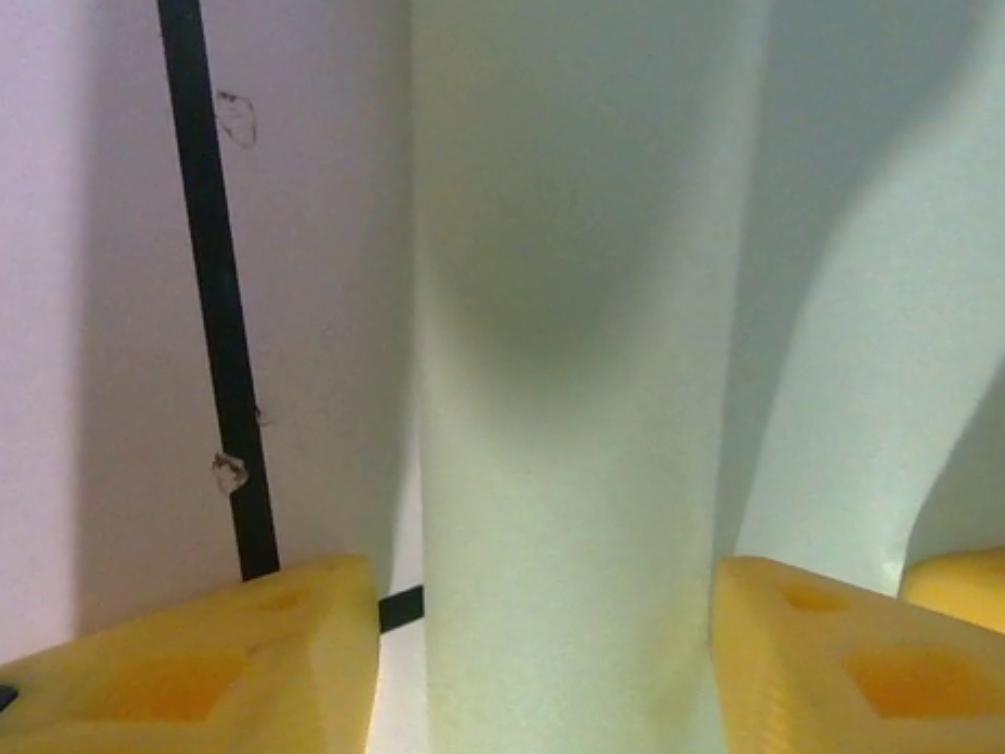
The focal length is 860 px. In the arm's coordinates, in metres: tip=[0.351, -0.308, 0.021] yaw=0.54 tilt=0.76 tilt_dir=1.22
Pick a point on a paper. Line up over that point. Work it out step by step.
Paper: at (575, 300)
Going straight down, the gripper lands at: (539, 596)
Error right in the picture ≈ 0.001 m
Error up in the picture ≈ 0.033 m
Picture right, in the arm's axes = (cos(yaw), sin(yaw)) = (cos(0.54), sin(0.54)) = (0.858, 0.514)
Picture up, in the arm's axes = (-sin(yaw), cos(yaw)) = (-0.514, 0.858)
Move = error right × picture right + error up × picture up = 0.001 × (0.858, 0.514) + 0.033 × (-0.514, 0.858) = (-0.016, 0.029) m
Goal = tip + move = (0.351, -0.308) + (-0.016, 0.029) = (0.335, -0.279) m
Length of the move = √((-0.016)² + 0.029²) = 0.033 m
Lined up already (within 0.02 m)? 0.033 ≥ 0.02, so no
